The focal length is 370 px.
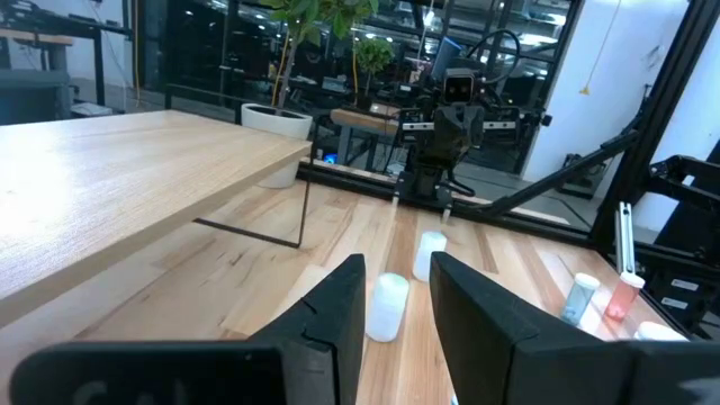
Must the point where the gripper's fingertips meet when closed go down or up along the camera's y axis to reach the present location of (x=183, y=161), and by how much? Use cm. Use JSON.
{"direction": "up", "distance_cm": 5.5}

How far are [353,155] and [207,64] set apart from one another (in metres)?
2.518

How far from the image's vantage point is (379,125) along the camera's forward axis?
2.000 meters

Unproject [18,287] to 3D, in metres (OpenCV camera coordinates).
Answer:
(-0.121, 0.028, 0.126)

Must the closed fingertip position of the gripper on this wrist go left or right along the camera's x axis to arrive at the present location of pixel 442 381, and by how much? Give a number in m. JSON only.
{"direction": "right", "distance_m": 0.060}

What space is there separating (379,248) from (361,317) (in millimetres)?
462

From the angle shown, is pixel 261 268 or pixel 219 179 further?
pixel 261 268

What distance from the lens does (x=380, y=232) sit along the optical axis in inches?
23.74

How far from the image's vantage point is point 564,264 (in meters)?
0.621

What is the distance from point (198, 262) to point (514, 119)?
486 millimetres

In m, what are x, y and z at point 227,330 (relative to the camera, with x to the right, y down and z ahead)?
(-0.123, 0.112, 0.329)

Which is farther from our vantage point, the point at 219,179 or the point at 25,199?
the point at 219,179

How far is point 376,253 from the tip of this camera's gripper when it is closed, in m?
0.419

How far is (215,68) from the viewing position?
3861 mm

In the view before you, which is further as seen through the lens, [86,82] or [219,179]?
[86,82]

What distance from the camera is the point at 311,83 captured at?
334.6 cm

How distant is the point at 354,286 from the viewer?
0.266 ft

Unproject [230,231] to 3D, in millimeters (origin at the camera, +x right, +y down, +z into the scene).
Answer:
(-184, 34, 500)

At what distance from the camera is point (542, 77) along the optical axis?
12.031ft

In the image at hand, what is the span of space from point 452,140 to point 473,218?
0.246 metres

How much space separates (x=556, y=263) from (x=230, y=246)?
525mm

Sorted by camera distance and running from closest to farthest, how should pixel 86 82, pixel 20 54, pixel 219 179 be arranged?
pixel 219 179
pixel 20 54
pixel 86 82

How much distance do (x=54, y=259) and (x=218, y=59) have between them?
423.9 cm

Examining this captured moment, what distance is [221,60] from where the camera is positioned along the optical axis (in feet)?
12.521

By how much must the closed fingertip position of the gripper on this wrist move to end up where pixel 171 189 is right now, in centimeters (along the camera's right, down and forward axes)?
(-13.2, -3.0, 12.1)

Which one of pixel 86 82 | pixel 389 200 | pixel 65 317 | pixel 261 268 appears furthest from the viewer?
pixel 86 82

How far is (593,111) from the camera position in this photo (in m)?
3.637
